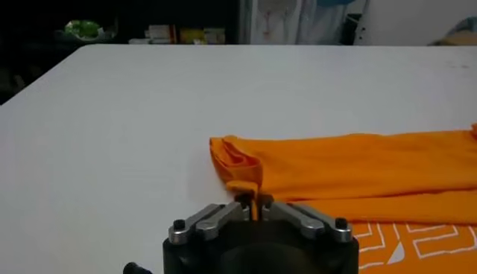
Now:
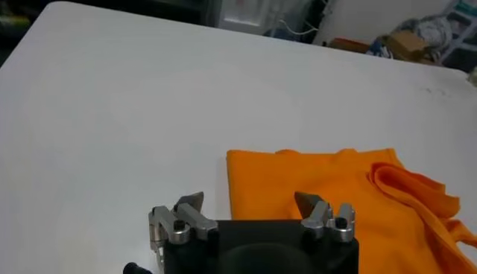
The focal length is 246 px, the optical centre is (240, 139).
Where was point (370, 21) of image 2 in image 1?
[415, 31]
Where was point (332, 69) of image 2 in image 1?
[334, 62]
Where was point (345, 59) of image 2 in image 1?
[353, 53]
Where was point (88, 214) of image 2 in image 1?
[47, 175]
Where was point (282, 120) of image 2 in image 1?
[259, 104]
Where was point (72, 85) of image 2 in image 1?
[75, 93]
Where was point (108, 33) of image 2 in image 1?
[118, 60]
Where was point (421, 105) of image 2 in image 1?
[450, 81]
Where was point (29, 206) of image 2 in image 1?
[5, 169]
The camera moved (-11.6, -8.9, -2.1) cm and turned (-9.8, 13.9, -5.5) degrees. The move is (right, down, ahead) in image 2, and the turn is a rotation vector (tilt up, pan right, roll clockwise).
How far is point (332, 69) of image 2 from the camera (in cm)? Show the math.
In image 1: (334, 62)
Lens distortion: small
Without the rotation = (334, 62) rotated by (9.8, -13.9, 5.5) degrees = (283, 26)
Shift in x = 283 - 332 = -49 px
Pixels from centre = 283 - 240 = 43 px
Depth = (focal length * move right - pixels from centre * move ahead) / shift = (246 * (-11.6) - 43 * (-2.1)) / (-49) = (-2853.6 - (-90.3)) / (-49) = -2763.3 / (-49) = 56.4 cm
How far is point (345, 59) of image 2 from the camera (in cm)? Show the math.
In image 1: (353, 53)
Lens distortion: small
Without the rotation = (353, 53) rotated by (9.8, -13.9, 5.5) degrees = (301, 21)
Shift in x = 301 - 345 = -44 px
Pixels from centre = 301 - 240 = 61 px
Depth = (focal length * move right - pixels from centre * move ahead) / shift = (246 * (-11.6) - 61 * (-2.1)) / (-44) = (-2853.6 - (-128.1)) / (-44) = -2725.5 / (-44) = 61.9 cm
